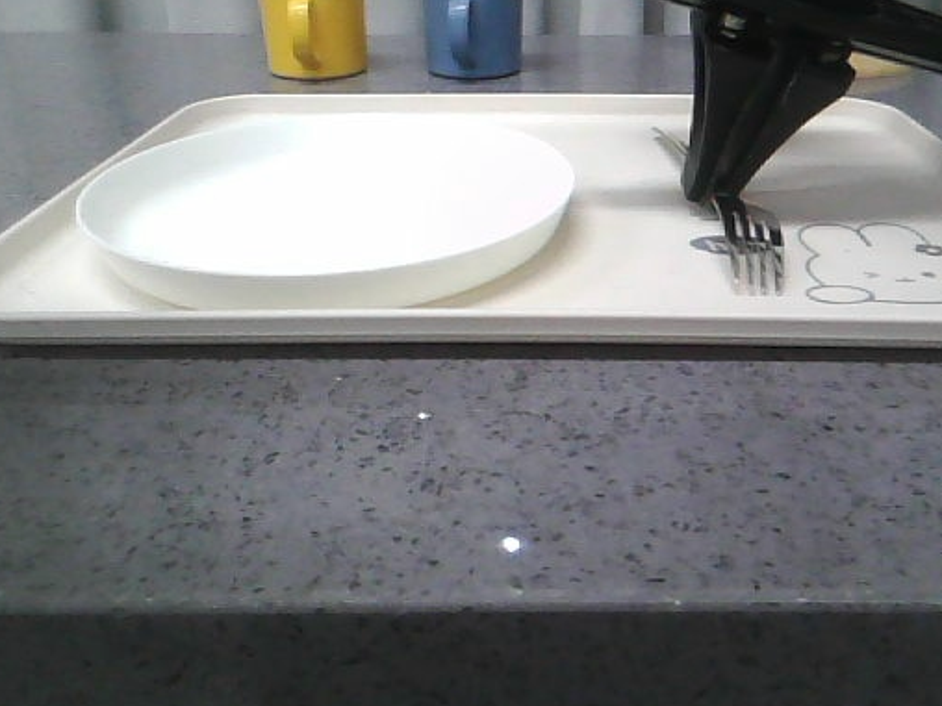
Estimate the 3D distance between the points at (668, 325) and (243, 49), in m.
0.627
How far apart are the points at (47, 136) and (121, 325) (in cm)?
63.6
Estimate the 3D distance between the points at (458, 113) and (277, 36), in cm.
17.4
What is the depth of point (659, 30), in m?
0.827
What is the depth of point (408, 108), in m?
0.507
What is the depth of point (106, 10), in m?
0.830
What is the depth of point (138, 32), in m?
0.840
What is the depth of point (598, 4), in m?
0.764
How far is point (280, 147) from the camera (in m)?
0.424
